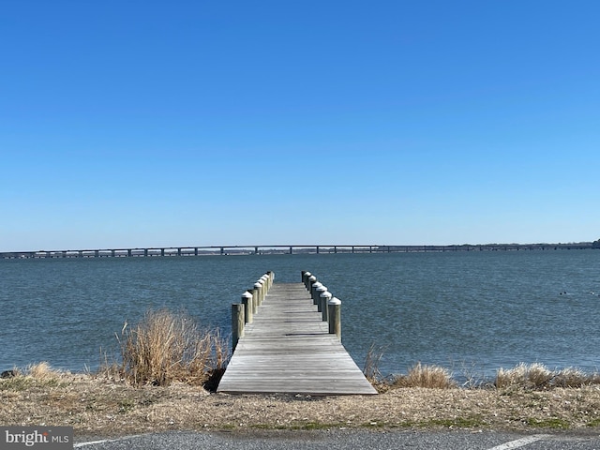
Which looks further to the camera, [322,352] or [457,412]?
[322,352]

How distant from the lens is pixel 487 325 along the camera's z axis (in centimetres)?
2730

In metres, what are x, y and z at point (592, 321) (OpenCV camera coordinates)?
(13.46, 4.41, 29.20)

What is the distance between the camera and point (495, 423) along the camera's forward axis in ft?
24.5

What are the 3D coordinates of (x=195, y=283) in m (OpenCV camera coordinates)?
(-10.08, 5.65, 61.31)

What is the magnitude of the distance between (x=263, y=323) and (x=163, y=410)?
9.44 meters

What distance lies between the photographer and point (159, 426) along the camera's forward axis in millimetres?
7484

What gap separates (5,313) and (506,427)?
33483 millimetres

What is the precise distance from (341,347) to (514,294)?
34.1 metres

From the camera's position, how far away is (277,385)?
987 centimetres

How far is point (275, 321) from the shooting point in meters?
18.1

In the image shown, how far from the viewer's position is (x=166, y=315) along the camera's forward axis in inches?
555

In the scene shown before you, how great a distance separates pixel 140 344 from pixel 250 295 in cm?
571

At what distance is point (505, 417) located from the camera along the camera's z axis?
7.71m

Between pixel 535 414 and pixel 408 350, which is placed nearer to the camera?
pixel 535 414

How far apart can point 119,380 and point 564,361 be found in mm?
13407

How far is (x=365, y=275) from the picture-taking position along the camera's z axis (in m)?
75.2

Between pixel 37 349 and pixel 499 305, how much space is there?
25.2 m

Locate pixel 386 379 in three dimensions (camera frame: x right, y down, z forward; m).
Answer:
(1.86, 3.31, 13.63)

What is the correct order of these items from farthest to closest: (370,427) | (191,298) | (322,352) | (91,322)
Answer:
(191,298)
(91,322)
(322,352)
(370,427)

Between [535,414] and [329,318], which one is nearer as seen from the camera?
[535,414]

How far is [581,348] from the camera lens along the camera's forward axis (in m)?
21.3

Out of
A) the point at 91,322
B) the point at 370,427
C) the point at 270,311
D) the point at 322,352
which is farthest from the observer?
the point at 91,322
